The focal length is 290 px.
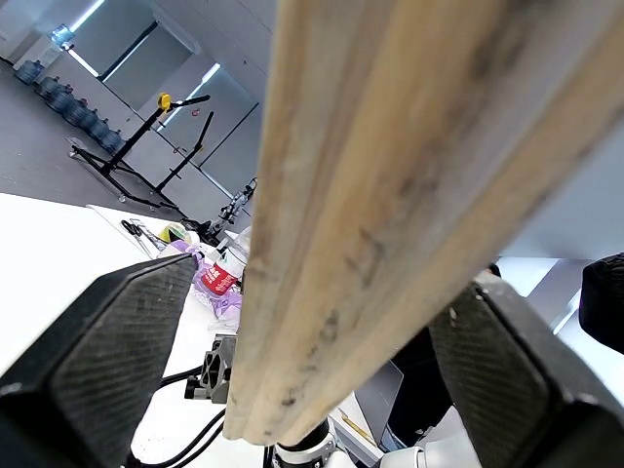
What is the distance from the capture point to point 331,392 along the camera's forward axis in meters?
0.106

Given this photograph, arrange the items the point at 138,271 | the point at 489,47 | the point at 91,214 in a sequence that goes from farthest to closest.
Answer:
1. the point at 91,214
2. the point at 138,271
3. the point at 489,47

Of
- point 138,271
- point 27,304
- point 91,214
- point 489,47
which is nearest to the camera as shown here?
point 489,47

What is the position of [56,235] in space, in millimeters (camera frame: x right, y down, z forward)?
(-492, -26, 568)

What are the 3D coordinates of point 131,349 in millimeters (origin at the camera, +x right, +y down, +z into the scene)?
(-42, 23, 68)

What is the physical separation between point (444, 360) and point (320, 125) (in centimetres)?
6.7

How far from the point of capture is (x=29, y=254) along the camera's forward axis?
468 mm

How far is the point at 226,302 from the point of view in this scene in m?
0.859

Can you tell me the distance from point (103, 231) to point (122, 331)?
32.99 inches

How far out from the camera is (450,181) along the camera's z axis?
0.189ft

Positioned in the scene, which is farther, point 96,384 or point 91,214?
point 91,214

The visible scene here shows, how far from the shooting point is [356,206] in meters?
0.062

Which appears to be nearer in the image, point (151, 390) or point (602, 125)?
point (602, 125)

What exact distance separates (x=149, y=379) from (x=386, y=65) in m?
0.089

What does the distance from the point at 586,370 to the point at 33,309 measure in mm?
542

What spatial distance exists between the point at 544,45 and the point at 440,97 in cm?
1.6

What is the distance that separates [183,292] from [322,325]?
0.046 m

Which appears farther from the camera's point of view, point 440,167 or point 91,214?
point 91,214

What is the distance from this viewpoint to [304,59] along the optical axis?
1.99 inches

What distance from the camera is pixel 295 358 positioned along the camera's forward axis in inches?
3.70

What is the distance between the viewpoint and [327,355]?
0.091 m

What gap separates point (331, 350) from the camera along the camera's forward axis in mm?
89

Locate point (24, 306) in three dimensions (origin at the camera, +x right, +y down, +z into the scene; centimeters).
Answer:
(-37.7, 7.5, 38.4)
